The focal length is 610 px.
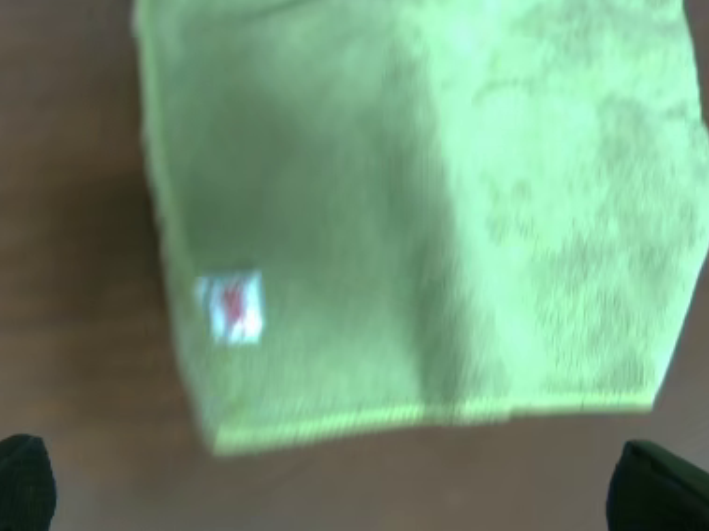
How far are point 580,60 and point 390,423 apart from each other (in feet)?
0.67

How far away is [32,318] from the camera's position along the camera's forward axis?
0.20 meters

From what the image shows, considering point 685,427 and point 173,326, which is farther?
point 685,427

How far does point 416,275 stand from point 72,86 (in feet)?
0.50

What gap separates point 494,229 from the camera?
0.27 m

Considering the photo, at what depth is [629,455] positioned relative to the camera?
94 millimetres

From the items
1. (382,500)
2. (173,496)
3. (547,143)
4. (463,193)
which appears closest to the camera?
(173,496)

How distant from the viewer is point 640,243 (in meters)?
0.28

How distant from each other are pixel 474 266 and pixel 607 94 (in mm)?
122

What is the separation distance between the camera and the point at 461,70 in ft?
0.92

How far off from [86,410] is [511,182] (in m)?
0.20

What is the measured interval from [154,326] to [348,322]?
2.83 inches

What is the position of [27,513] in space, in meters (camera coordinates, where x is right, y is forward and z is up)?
(-0.048, 0.087, -0.037)

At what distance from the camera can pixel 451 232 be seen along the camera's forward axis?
0.846 feet

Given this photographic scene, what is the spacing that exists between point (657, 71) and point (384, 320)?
19.7 centimetres

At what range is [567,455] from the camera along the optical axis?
0.25 meters

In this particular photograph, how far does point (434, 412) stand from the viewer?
0.777 ft

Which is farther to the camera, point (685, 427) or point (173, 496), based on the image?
point (685, 427)

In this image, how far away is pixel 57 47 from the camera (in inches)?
8.76

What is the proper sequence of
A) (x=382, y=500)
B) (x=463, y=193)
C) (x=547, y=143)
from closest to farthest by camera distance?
(x=382, y=500) → (x=463, y=193) → (x=547, y=143)

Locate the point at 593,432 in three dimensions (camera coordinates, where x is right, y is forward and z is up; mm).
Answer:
(100, 259, -70)

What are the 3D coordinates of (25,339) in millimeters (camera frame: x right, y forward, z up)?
(-109, 196, -25)

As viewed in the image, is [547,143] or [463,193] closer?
[463,193]
